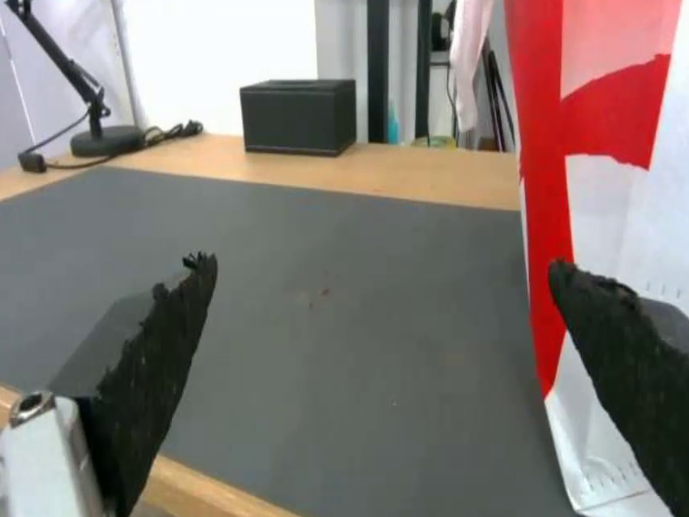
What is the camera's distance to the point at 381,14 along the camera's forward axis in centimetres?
89.0

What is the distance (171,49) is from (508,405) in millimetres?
994

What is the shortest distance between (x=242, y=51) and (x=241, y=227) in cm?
51.3

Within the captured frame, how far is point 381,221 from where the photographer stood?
510mm

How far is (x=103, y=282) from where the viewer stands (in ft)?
1.387

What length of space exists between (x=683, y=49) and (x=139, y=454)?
0.680ft

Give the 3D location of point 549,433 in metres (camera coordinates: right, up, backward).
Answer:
(0.130, -0.084, -0.247)

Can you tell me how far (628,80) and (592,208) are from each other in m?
0.043

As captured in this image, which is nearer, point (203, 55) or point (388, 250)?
point (388, 250)

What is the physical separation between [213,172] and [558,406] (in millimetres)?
641

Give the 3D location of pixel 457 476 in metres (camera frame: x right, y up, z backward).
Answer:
(0.066, -0.096, -0.229)

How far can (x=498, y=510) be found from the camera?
212 mm

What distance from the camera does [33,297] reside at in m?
0.408

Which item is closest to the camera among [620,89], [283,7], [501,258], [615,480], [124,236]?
[620,89]

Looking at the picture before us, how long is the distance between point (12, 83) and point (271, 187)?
0.978 m

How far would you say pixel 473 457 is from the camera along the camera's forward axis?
238 mm

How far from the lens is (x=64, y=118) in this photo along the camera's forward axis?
1.126 m

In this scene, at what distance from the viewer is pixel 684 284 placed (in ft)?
0.538

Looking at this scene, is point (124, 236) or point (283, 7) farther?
point (283, 7)

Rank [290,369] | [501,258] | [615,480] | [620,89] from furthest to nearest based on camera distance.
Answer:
[501,258] → [290,369] → [615,480] → [620,89]

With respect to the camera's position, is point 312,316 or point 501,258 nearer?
point 312,316

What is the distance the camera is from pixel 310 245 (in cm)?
46.9

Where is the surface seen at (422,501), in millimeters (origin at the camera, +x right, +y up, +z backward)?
(44, -102, -218)
